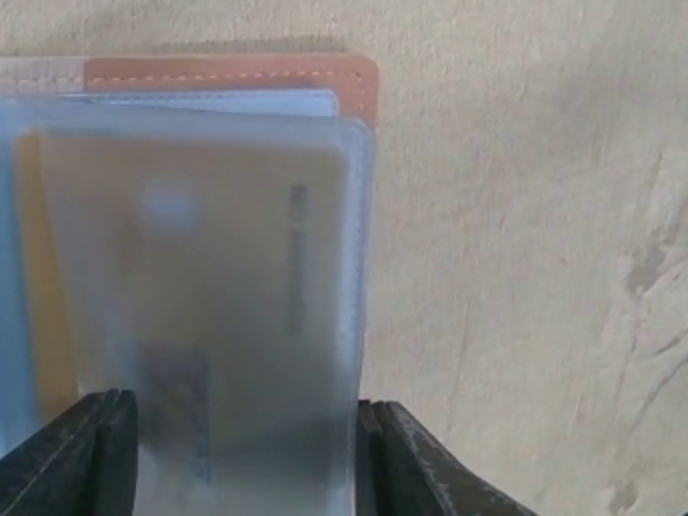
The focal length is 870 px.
**Question:** Distance from pixel (393, 115) to pixel (513, 103) in centimeters? Leave out the unit.
**Answer:** 3.5

**Question:** What depth does the camera see pixel (145, 335) at in centimeters? Leave out the unit.
**Answer:** 14.7

**Question:** Give me the depth of pixel (393, 115). Report lengths in centimeters. Leave out the unit.
**Answer:** 18.8

**Question:** I want to know how far pixel (115, 25) is from the camera. Report lengths in centimeters. Leave out the unit.
**Answer:** 14.8

**Question:** What's the z-distance of pixel (513, 103) from the camera in centimeters? Leave out the unit.
**Answer:** 20.6

**Question:** How far is pixel (353, 331) from where the picture was taken in centimeters? Leave out the unit.
**Answer:** 14.7

